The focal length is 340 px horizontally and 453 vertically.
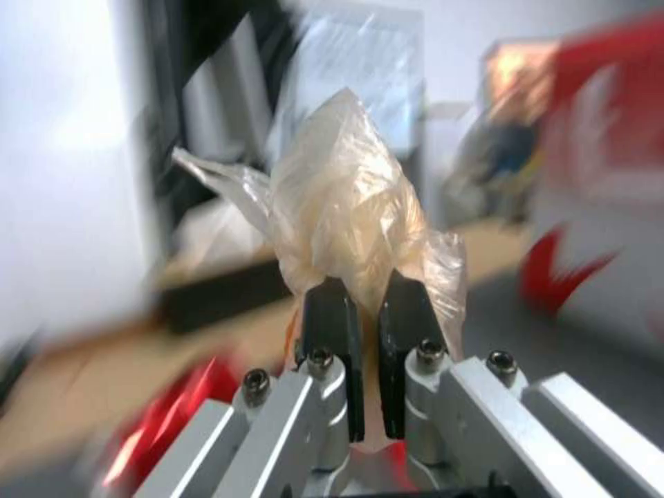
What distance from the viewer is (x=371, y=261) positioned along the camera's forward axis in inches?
4.83

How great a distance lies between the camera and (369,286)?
120 mm

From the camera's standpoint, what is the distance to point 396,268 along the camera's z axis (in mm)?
126
